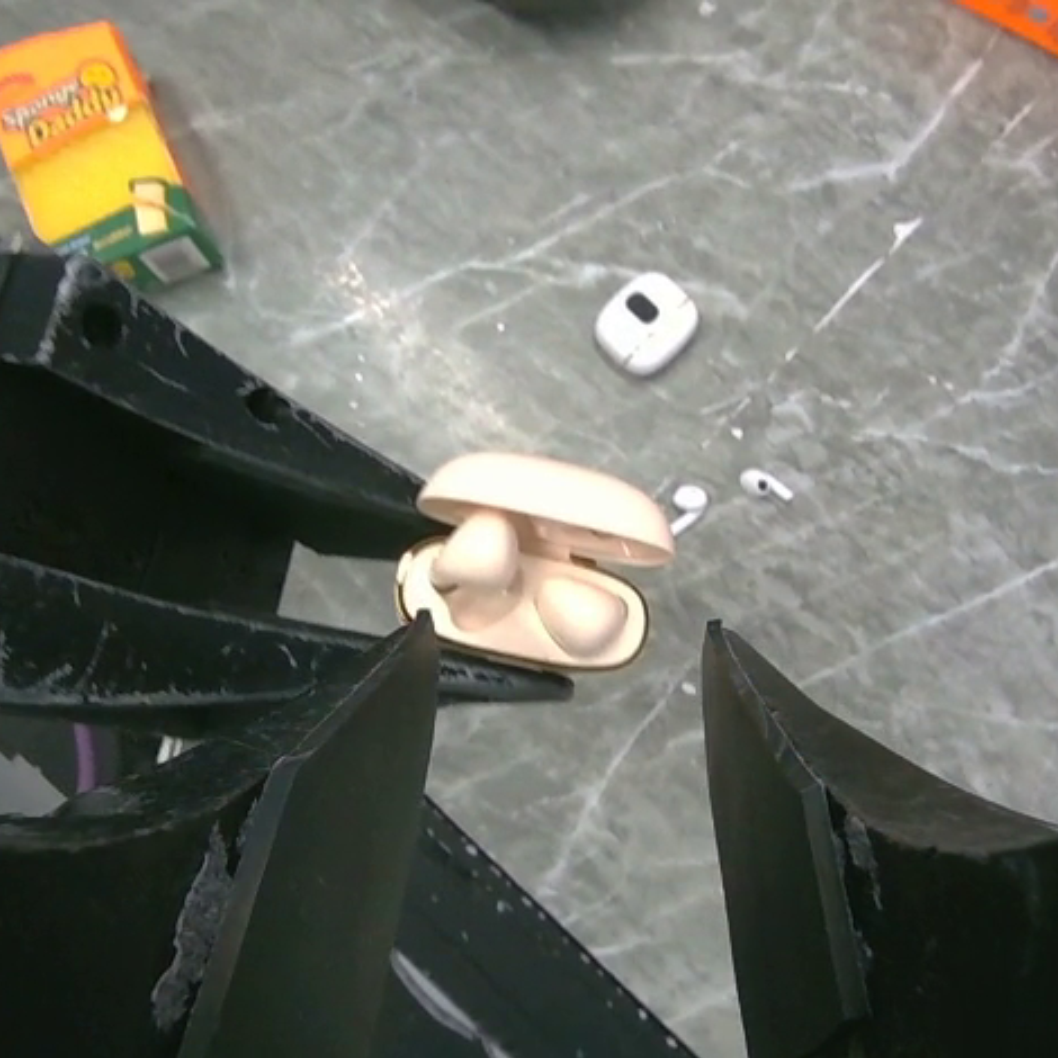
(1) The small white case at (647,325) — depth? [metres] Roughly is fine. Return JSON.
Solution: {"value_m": 0.47}
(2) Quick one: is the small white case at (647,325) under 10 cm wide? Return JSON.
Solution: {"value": true}
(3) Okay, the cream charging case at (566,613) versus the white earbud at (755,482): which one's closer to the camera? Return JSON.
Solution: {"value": "cream charging case"}
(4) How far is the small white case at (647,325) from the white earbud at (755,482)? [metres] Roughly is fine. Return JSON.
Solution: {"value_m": 0.10}
